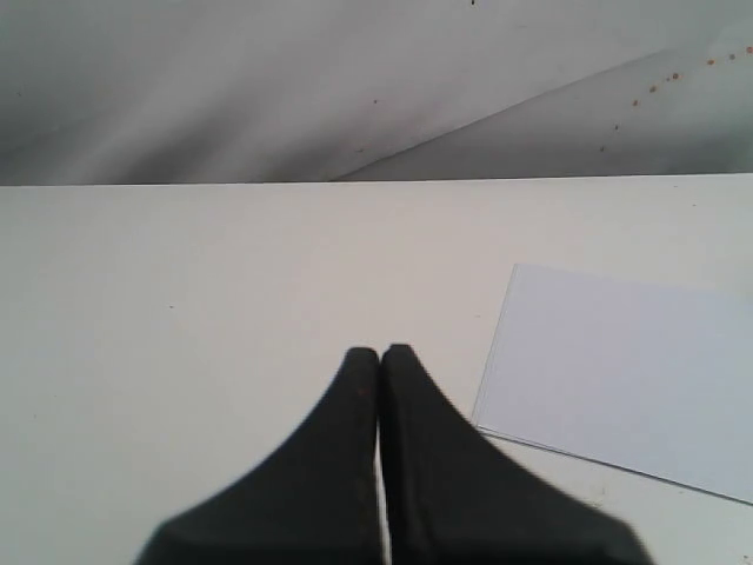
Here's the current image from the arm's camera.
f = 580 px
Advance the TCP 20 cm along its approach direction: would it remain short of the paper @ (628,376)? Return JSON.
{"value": true}
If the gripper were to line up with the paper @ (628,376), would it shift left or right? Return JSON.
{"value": "right"}
